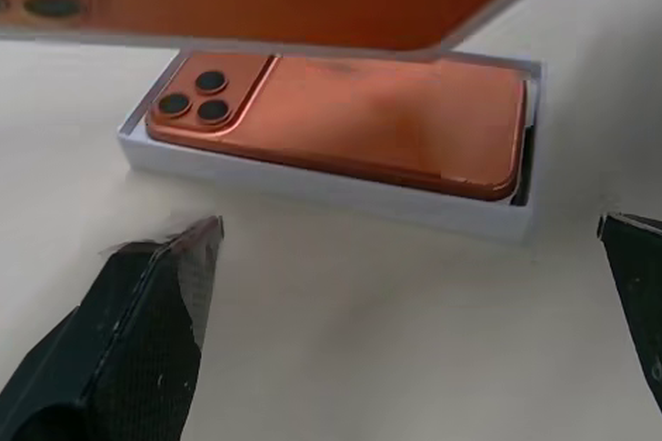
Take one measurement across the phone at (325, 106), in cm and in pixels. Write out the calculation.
True size: about 15.4 cm
Edges: (168, 82), (523, 138)
Apparent size = sqrt((523 - 168)^2 + (138 - 82)^2) = 359 px
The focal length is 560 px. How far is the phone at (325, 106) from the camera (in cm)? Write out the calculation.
Depth = focal length * true size / apparent size = 560 * 15.4 / 359 = 24.0 cm
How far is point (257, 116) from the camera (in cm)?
23.1
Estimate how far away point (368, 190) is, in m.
0.21
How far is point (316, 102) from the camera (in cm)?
23.4
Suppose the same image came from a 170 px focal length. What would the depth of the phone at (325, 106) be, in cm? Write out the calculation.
Depth = focal length * true size / apparent size = 170 * 15.4 / 359 = 7.3 cm
